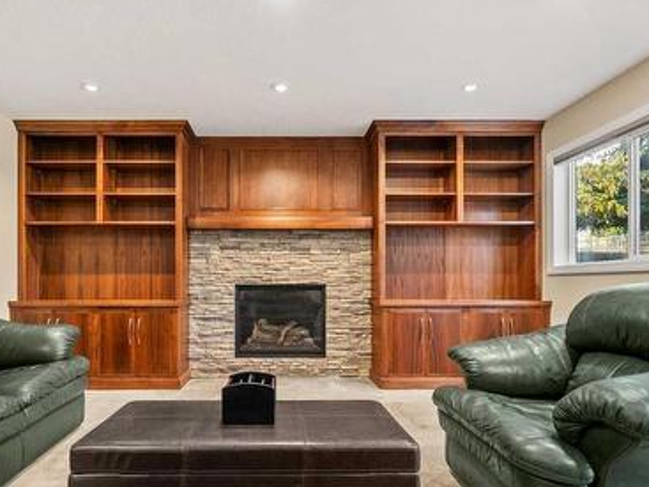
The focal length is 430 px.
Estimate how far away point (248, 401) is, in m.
1.726
